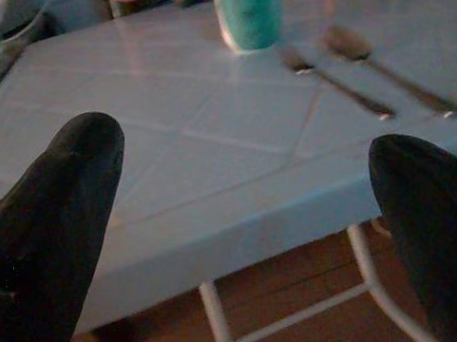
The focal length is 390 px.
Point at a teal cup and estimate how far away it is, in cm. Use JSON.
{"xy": [247, 6], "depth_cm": 42.7}
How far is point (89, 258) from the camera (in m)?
0.081
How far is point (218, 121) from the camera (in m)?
0.330
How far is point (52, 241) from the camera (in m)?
0.063
